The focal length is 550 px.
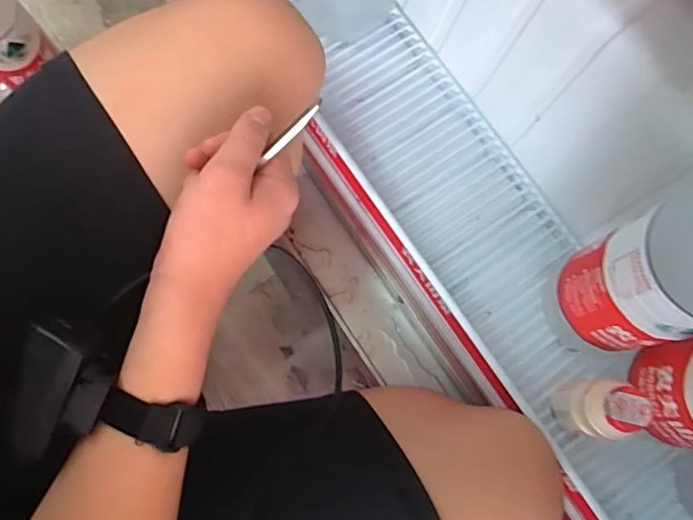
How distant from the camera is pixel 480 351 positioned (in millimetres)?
463

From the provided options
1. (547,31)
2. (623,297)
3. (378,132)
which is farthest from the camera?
(378,132)

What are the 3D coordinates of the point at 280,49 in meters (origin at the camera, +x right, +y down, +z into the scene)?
(-0.045, -0.143, 0.378)

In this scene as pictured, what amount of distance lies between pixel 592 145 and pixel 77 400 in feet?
1.365

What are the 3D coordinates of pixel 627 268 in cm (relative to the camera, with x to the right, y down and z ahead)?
(17.6, 0.6, 34.8)

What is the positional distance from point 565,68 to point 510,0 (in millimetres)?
70

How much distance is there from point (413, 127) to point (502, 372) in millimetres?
239

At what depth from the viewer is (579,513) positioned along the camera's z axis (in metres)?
0.460

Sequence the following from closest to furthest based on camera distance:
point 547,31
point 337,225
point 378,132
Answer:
point 547,31 < point 378,132 < point 337,225

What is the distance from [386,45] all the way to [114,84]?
27.7 centimetres

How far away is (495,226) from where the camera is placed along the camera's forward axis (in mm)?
510

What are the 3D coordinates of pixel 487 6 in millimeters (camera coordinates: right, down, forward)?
(117, -210, 465)

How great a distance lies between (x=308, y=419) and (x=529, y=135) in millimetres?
312

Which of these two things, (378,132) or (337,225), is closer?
(378,132)

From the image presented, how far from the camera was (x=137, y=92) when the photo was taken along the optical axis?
36.0 centimetres

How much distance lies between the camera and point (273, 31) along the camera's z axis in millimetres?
376

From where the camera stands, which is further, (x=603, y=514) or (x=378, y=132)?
(x=378, y=132)

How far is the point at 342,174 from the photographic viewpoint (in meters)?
0.507

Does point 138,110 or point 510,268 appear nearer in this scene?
point 138,110

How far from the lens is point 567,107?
0.452m

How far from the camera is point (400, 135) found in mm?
524

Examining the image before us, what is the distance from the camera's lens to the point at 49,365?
29.1 cm

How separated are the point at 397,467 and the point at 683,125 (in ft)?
1.000
